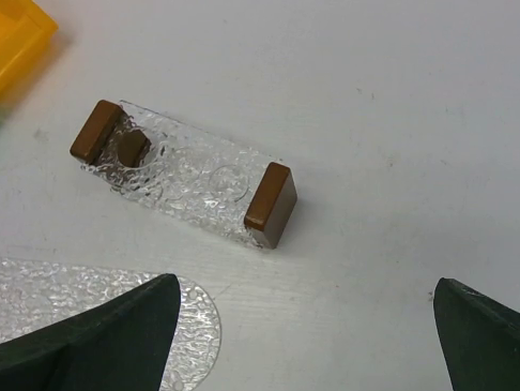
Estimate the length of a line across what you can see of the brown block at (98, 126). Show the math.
Real size ~ 5.7 cm
Endpoints: (80, 159), (112, 104)
Size in the image = sqrt((112 - 80)**2 + (159 - 104)**2) = 64 px
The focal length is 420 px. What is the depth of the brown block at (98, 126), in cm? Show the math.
Distance from the camera = focal length * real size / size in the image = 420 * 5.7 / 64 = 37.4 cm
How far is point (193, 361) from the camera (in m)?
0.390
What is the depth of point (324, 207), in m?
0.422
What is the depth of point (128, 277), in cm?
41.3
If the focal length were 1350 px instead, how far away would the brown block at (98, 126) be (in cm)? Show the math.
Distance from the camera = focal length * real size / size in the image = 1350 * 5.7 / 64 = 120.2 cm
